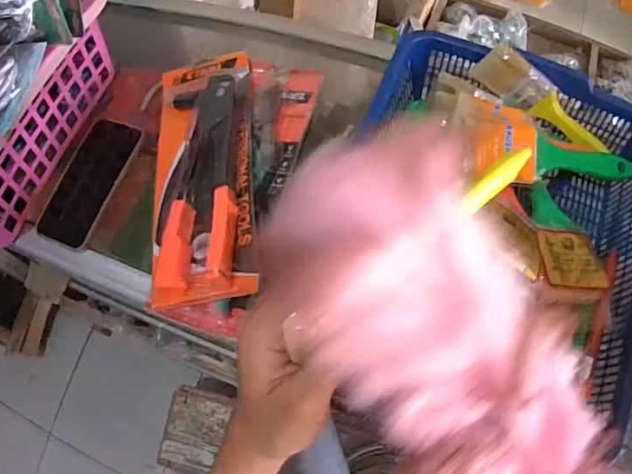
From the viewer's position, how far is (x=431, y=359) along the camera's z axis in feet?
0.66

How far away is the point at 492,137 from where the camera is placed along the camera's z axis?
1.364 ft

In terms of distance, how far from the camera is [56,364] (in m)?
1.50

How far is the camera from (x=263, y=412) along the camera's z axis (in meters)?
0.25

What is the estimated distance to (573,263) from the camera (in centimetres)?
41.0

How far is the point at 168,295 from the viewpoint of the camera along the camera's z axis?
0.43 meters

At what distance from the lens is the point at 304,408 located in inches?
9.37

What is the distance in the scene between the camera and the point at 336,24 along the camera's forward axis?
76.7 centimetres

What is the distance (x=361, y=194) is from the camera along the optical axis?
0.634 ft
